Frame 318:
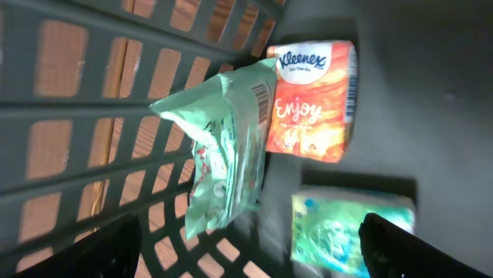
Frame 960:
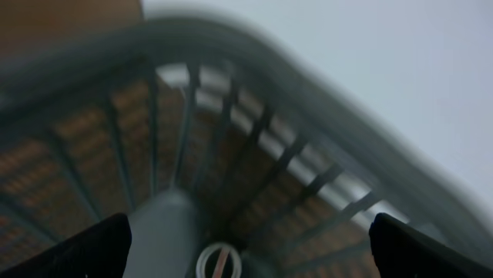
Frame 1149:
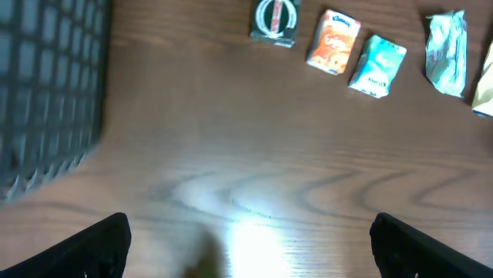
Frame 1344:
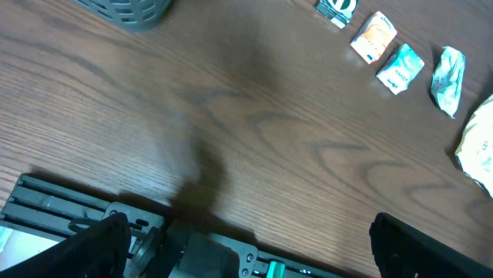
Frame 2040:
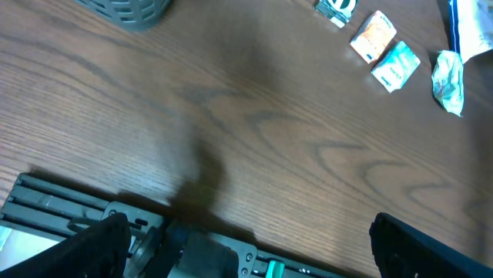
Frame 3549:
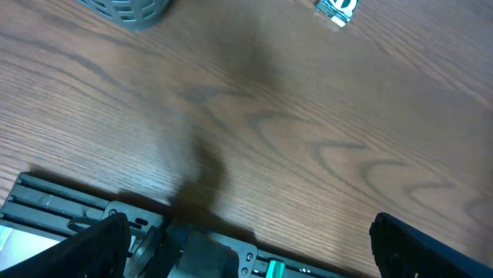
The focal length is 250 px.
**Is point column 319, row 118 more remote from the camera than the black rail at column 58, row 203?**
yes

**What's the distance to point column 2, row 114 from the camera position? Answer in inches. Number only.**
11.9

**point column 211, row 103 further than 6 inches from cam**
yes

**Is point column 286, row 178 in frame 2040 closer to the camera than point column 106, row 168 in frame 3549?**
no

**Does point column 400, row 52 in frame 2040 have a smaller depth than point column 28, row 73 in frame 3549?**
no

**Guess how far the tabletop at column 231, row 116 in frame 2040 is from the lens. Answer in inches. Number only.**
14.6

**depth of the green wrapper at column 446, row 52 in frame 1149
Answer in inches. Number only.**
13.8

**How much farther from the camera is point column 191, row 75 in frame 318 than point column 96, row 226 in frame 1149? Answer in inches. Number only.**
2.4

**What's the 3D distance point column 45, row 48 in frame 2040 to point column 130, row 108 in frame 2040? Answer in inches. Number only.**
5.0

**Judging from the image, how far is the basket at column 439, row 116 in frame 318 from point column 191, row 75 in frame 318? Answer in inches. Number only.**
5.9

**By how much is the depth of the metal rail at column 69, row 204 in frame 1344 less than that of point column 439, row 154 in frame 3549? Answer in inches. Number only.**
6.3

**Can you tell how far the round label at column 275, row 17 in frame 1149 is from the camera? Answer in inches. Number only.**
13.3

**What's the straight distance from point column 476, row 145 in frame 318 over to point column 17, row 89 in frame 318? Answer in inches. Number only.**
8.6

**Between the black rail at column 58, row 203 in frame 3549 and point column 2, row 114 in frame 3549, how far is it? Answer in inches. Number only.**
5.2

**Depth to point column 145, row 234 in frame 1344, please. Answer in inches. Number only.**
12.1

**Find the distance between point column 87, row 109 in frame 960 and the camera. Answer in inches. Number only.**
6.0

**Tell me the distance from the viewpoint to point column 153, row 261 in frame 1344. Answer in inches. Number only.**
8.0

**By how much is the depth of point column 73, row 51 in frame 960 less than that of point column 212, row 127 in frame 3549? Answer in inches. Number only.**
8.9

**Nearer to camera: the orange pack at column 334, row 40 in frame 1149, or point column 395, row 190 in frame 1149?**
orange pack at column 334, row 40 in frame 1149

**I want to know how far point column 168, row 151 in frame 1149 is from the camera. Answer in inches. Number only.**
14.5

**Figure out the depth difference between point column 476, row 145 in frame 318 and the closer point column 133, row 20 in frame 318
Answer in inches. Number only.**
1.8

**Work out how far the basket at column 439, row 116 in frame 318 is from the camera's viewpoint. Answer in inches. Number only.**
5.9

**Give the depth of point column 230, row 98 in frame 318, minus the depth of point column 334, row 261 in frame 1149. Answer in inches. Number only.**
-10.1

